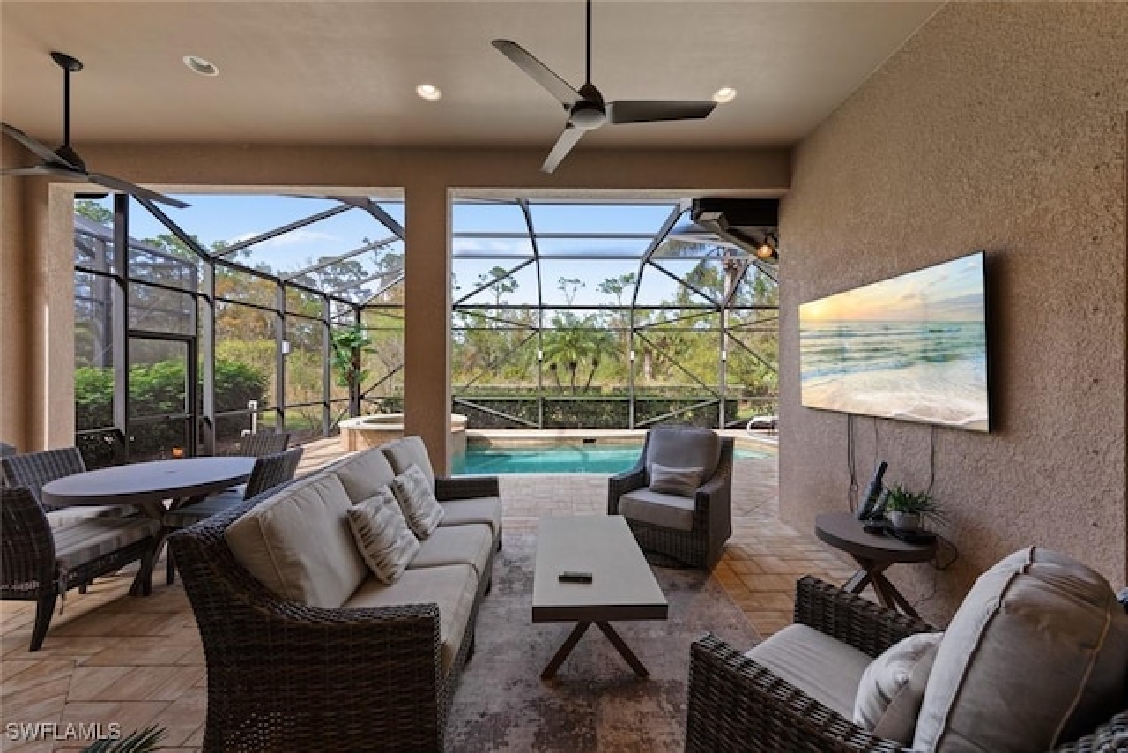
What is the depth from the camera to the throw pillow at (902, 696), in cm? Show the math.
Edges: (935, 632), (901, 745)
True span across the view ~ 29.0 cm
Span in pixels = sqrt((935 - 901)**2 + (745 - 632)**2) = 118 px
Focal length ~ 450 px
Depth = focal length * true span / span in pixels = 450 * 29.0 / 118 = 110.6 cm
